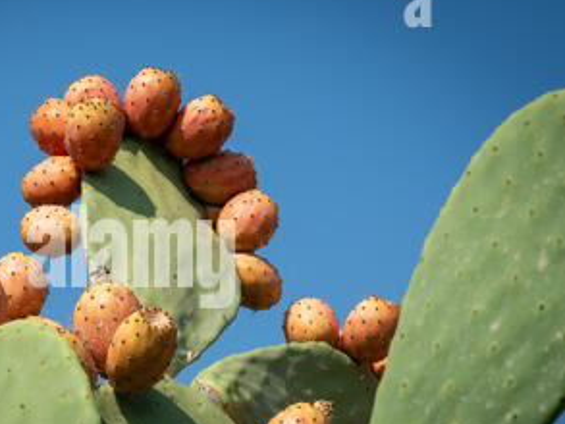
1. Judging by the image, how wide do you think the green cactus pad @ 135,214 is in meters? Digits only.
0.11
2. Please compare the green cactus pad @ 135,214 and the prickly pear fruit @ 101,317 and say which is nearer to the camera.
prickly pear fruit
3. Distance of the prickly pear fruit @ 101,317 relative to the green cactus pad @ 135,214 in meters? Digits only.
0.27
